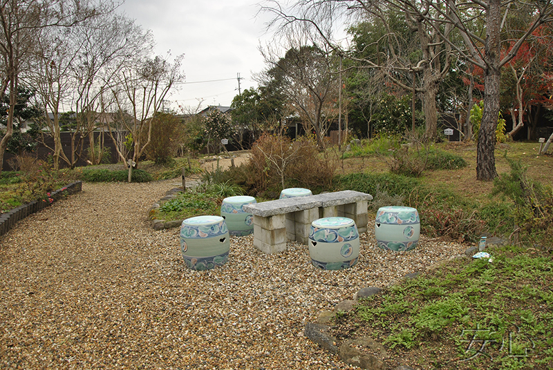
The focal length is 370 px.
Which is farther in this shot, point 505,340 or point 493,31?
point 493,31

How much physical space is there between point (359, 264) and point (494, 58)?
14.5ft

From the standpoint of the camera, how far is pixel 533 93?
12789mm

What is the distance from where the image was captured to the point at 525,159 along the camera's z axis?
26.0ft

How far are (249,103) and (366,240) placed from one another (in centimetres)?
1645

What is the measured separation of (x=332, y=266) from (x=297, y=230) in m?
1.00

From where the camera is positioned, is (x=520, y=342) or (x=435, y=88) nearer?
(x=520, y=342)

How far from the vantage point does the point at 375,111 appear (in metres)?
15.5

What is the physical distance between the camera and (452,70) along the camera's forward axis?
17.1 metres

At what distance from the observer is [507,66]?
43.0 ft

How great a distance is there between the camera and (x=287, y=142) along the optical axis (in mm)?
7492

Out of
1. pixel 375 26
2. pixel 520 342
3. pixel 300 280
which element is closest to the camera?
pixel 520 342

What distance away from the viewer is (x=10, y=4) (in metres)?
6.07

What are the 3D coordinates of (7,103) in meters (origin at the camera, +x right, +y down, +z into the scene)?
(-7.92, -2.39, 10.89)

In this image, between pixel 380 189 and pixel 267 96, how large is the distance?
46.6 ft

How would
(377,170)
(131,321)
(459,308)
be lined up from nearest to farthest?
(459,308), (131,321), (377,170)

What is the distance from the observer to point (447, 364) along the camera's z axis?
194cm

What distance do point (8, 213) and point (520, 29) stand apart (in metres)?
15.7

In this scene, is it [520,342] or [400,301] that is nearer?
[520,342]

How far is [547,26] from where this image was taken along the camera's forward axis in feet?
29.8

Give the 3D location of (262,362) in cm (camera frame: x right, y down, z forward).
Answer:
(-9, 108, 224)

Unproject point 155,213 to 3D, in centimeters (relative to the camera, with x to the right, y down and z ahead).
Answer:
(-194, 46, 594)

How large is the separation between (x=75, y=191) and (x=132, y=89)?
384 centimetres
